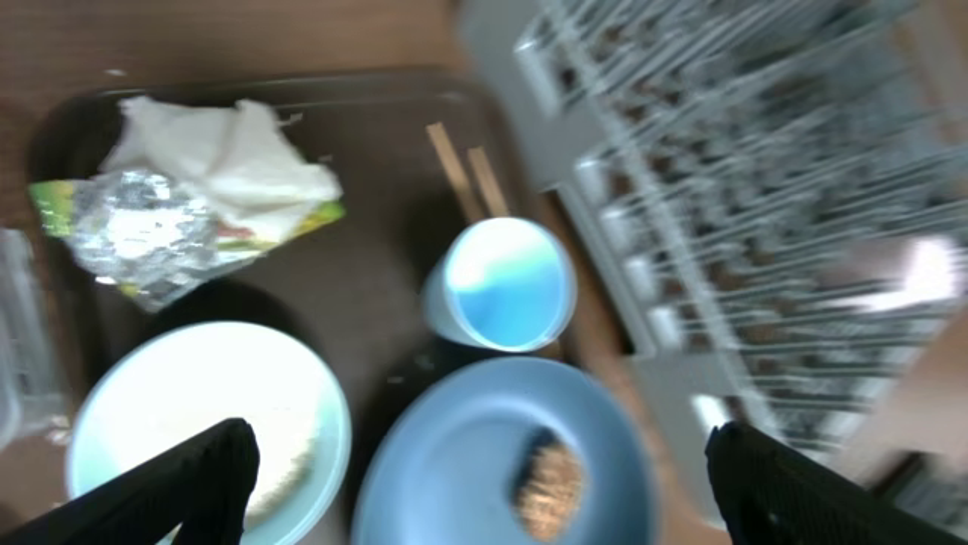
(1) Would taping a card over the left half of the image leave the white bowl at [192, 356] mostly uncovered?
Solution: no
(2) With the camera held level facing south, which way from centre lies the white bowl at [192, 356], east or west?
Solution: east
